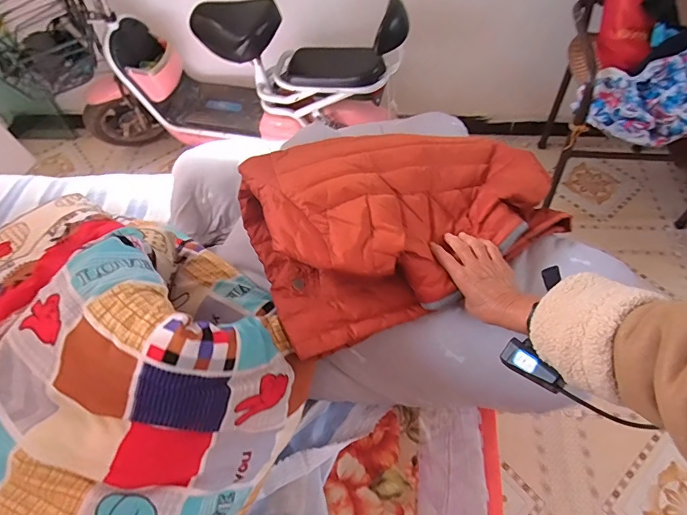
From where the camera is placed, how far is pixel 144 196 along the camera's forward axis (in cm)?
115.2

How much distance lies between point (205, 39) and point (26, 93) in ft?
1.91

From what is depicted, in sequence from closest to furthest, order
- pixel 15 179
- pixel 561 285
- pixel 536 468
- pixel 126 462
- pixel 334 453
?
pixel 561 285
pixel 126 462
pixel 334 453
pixel 536 468
pixel 15 179

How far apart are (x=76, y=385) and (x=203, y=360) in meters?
0.14

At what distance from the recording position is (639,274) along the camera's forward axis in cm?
141.6

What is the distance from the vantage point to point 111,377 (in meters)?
0.45

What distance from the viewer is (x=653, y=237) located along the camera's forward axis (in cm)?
151.4

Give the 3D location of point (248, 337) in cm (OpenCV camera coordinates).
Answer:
(-10.8, 9.4, 50.7)

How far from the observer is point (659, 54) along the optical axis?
3.924 ft

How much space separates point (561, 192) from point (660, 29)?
2.004ft

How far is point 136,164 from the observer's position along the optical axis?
190.5cm

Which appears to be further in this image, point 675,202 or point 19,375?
point 675,202

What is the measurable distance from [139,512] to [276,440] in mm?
162

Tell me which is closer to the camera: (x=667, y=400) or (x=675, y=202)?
(x=667, y=400)

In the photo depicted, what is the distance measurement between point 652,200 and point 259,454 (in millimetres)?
1804

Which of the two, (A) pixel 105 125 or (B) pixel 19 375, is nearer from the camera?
(B) pixel 19 375

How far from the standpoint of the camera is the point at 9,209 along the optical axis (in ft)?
3.76

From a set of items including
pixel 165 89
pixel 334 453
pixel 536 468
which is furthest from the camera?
pixel 165 89

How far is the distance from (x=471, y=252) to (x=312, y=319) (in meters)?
0.23

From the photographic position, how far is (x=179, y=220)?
0.89 meters

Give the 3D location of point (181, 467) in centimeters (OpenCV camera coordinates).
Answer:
(-18.4, 24.2, 50.9)

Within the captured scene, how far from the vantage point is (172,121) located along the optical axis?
65.45 inches

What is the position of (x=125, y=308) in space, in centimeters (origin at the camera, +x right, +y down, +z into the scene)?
(-22.3, 5.3, 46.4)
